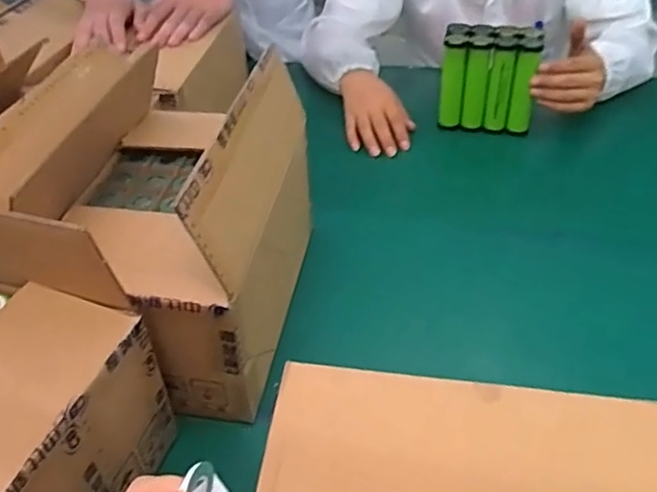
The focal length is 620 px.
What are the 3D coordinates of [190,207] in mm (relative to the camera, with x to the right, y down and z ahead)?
(-98, -27, 438)

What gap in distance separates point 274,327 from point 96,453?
226 millimetres

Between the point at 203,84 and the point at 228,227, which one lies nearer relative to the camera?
the point at 228,227

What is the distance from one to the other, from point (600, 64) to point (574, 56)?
4.9 centimetres

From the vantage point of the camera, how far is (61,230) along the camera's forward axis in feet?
1.323

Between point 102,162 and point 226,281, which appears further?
point 102,162

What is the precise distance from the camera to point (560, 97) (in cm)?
88.4

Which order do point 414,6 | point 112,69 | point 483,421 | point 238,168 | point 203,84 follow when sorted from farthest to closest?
point 414,6, point 203,84, point 112,69, point 238,168, point 483,421

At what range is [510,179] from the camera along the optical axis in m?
0.891

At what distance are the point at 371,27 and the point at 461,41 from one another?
1.060ft

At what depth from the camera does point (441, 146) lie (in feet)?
3.068

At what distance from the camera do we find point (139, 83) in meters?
0.654

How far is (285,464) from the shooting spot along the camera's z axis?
14.17 inches

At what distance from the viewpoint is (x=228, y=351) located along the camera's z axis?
1.647ft

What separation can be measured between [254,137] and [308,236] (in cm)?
23.3

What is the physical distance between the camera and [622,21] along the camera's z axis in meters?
1.079

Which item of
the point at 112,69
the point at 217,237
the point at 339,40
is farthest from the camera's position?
the point at 339,40

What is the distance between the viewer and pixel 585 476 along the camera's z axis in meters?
0.350

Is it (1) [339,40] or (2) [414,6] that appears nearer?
(1) [339,40]

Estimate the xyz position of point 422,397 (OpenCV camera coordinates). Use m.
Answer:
(0.058, 0.094, 0.380)

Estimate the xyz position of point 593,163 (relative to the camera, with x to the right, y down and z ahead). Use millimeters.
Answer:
(406, -126, 943)

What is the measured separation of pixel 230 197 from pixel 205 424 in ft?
0.739

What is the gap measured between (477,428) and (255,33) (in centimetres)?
92.1
